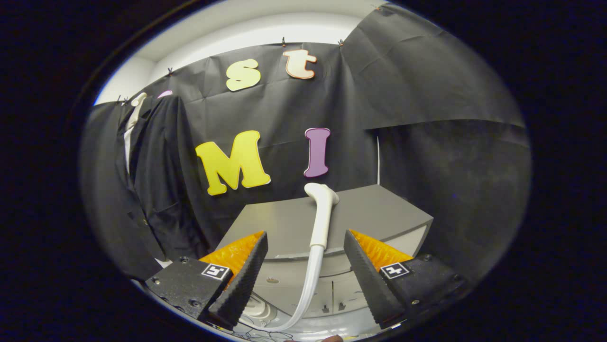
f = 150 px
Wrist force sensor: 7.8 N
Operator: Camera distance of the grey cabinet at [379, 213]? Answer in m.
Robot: It's about 0.341 meters away.
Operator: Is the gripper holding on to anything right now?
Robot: No, its jaws are open and nothing is gripped between them.
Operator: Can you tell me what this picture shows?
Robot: A fisheye view shows an open gripper with orange and black fingers facing a grey box-like unit and a white handle-shaped object with a hose, with colourful letters on dark cloth behind.
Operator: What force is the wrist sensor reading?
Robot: The wrist force sensor reads 7.8 N.
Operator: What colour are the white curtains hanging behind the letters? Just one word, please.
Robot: Black
